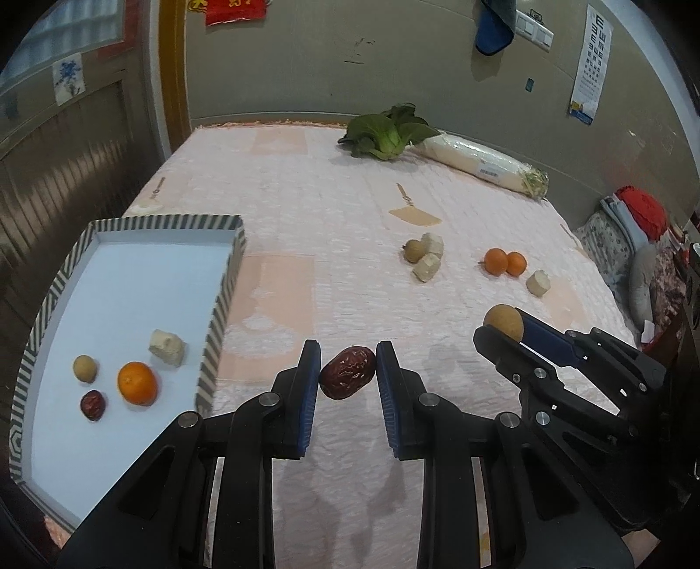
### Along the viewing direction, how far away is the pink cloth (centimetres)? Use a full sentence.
From the viewpoint of this photo, the pink cloth is 32.8 centimetres away.

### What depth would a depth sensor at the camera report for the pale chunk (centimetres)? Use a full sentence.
The distance between the lens and the pale chunk is 16.4 centimetres.

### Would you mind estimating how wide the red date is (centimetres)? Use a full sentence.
For the red date, the width is 1.8 centimetres.

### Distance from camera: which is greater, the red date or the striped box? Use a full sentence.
In terms of distance to the camera, between the red date and the striped box the larger belongs to the striped box.

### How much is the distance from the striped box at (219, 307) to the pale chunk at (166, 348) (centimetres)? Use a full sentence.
Going straight from the striped box to the pale chunk covers 5.4 centimetres.

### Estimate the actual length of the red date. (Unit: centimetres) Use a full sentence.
From one end to the other, the red date is roughly 2.9 centimetres.

